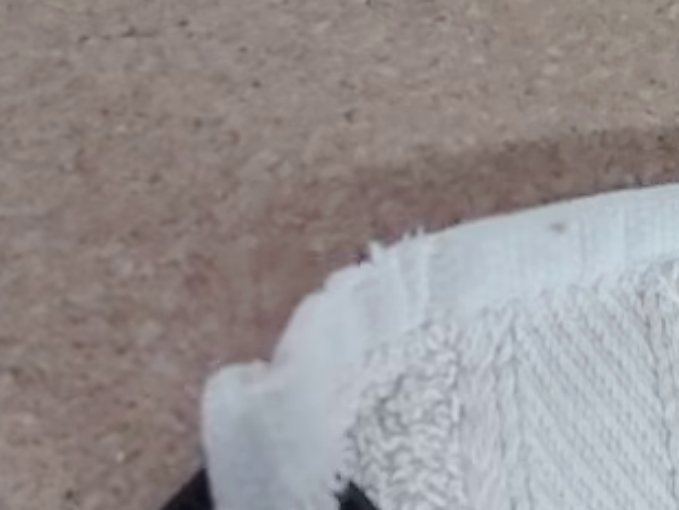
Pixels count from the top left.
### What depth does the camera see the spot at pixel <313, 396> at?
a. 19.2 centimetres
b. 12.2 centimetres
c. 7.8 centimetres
b.

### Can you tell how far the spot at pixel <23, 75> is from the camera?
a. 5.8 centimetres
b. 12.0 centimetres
b.

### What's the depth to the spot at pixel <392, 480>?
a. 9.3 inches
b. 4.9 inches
b.

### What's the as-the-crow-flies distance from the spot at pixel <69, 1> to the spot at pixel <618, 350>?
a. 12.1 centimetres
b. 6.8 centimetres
b.

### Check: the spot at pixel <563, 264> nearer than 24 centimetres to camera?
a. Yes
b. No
a.

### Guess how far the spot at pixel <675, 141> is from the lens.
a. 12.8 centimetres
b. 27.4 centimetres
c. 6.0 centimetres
a.

